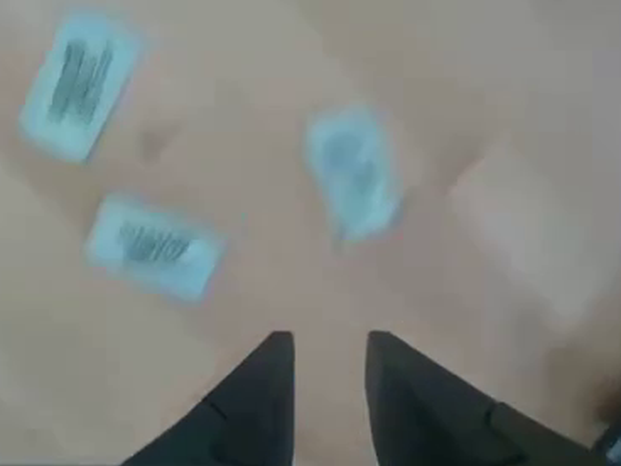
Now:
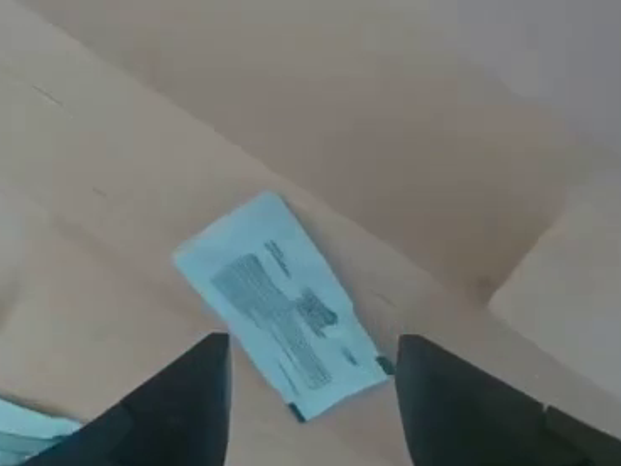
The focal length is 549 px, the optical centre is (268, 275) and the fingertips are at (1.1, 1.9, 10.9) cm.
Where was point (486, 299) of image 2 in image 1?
[452, 184]
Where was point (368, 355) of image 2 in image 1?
[390, 204]
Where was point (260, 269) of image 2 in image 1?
[351, 141]
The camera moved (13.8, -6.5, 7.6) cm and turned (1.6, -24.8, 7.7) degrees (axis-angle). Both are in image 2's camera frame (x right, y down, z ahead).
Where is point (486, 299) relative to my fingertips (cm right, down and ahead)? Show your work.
In image 1: (452, 184)
Lens distortion: small
Corrected for the turn = (452, 184) rotated by (-1.6, 24.8, -7.7) degrees = (763, 126)
Shift in x = 763 − 486 = 277 px
Pixels from centre = 763 − 268 = 495 px
Depth = (focal length × move right − pixels from centre × move ahead) / shift = (549 × 13.8 − 495 × 7.6) / 277 = (7576.2 − 3762) / 277 = 3814.2 / 277 = 13.8 cm
Right of the camera = (x − centre x) × depth / focal length = (486 − 268) × 13.8 / 549 = 5.5 cm
Down from the camera = (y − centre y) × depth / focal length = (299 − 275) × 13.8 / 549 = 0.6 cm
Offset = (right, down, depth) − fingertips = (5.5, 0.6, 13.8) − (1.1, 1.9, 10.9) = (4.4, -1.3, 2.9) cm
Between the fingers? no
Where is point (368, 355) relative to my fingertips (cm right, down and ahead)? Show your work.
In image 1: (390, 204)
Lens distortion: small
Corrected for the turn = (390, 204) rotated by (-1.6, 24.8, -7.7) degrees = (671, 168)
Shift in x = 671 − 368 = 303 px
Pixels from centre = 671 − 268 = 403 px
Depth = (focal length × move right − pixels from centre × move ahead) / shift = (549 × 13.8 − 403 × 7.6) / 303 = (7576.2 − 3062.8) / 303 = 4513.4 / 303 = 14.9 cm
Right of the camera = (x − centre x) × depth / focal length = (368 − 268) × 14.9 / 549 = 2.7 cm
Down from the camera = (y − centre y) × depth / focal length = (355 − 275) × 14.9 / 549 = 2.2 cm
Offset = (right, down, depth) − fingertips = (2.7, 2.2, 14.9) − (1.1, 1.9, 10.9) = (1.6, 0.3, 4.0) cm
Between the fingers? no
